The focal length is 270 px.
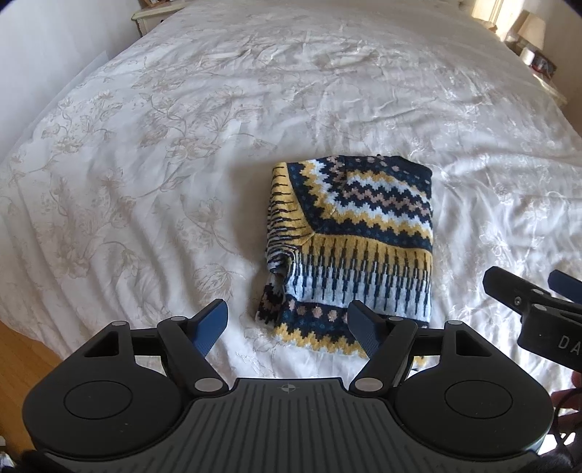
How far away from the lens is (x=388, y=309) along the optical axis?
27.9 cm

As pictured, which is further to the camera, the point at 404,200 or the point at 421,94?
the point at 421,94

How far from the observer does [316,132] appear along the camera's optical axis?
17.09 inches

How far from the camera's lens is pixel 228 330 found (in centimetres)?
29.1

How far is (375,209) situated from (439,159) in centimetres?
22.3

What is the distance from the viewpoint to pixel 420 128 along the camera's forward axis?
17.77 inches

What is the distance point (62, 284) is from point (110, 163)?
231mm

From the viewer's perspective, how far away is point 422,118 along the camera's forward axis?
46.3 centimetres

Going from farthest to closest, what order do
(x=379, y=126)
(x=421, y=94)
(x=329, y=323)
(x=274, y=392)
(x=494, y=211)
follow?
(x=421, y=94) > (x=379, y=126) > (x=494, y=211) > (x=329, y=323) > (x=274, y=392)

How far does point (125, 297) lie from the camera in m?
0.297

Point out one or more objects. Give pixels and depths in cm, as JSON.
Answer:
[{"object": "white bed cover", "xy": [145, 163], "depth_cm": 39.3}, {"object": "folded knit sweater", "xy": [357, 233], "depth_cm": 30.8}]

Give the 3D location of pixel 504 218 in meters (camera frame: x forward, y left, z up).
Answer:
(0.363, -0.384, 0.046)

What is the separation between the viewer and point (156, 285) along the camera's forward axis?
0.307 metres

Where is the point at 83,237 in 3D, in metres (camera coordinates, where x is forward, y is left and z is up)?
(0.319, 0.304, 0.010)

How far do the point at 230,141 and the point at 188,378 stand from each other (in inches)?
16.32

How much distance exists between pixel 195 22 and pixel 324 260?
957 mm

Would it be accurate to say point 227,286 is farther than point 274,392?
Yes

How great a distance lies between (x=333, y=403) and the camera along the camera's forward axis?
5.4cm
